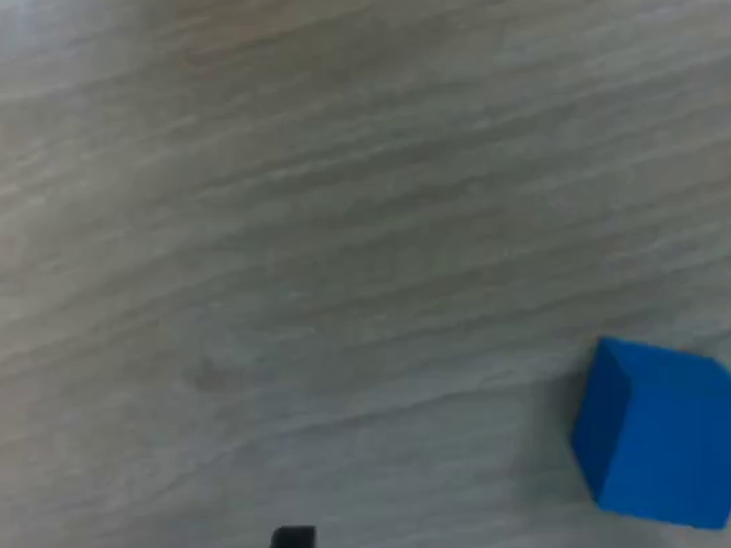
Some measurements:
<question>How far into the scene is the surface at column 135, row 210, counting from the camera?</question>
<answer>Roughly 0.171 meters.</answer>
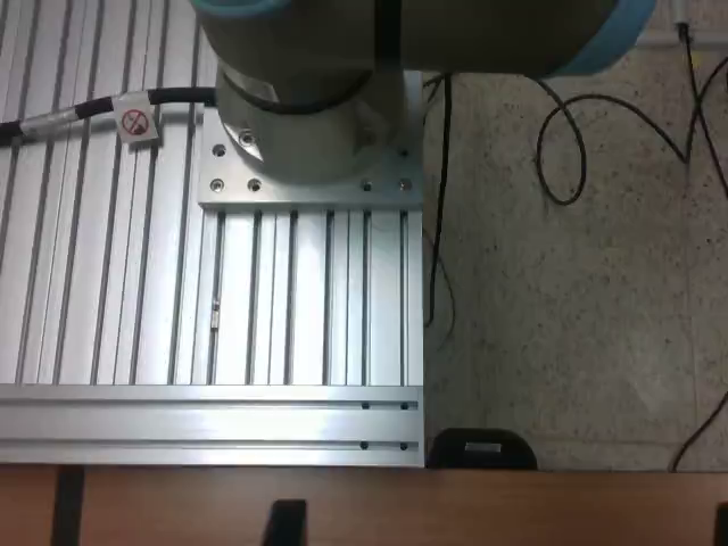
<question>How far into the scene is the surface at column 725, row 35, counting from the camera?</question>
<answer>Roughly 1.472 meters.</answer>
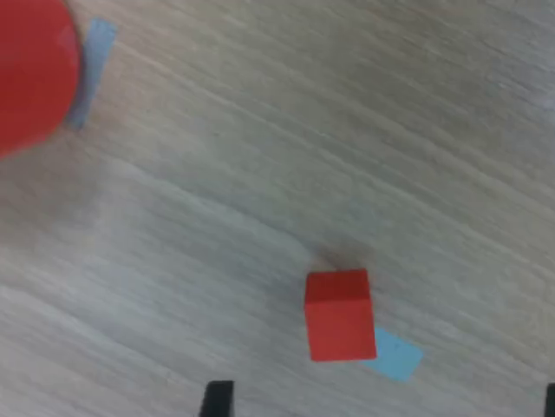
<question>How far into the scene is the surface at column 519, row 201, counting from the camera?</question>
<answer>Roughly 0.201 meters.</answer>
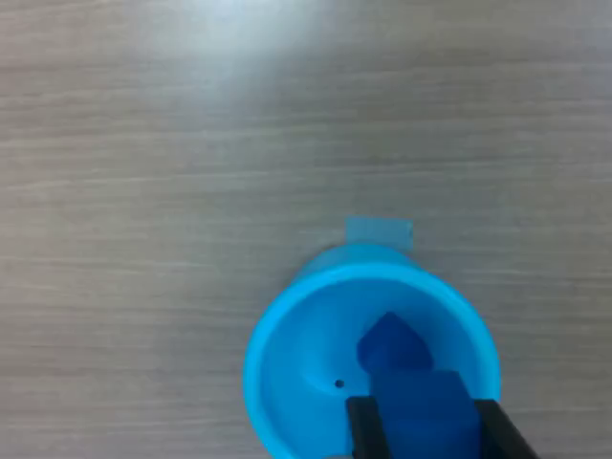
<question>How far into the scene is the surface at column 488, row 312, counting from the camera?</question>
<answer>Roughly 0.298 meters.</answer>
